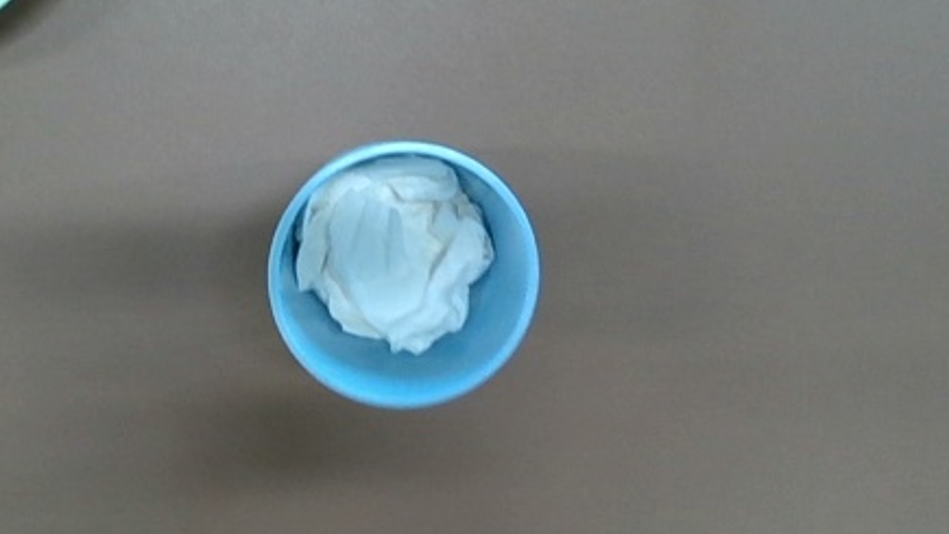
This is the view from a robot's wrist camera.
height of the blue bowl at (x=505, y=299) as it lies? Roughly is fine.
93 mm.
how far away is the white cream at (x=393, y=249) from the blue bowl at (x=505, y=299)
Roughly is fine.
44 mm.
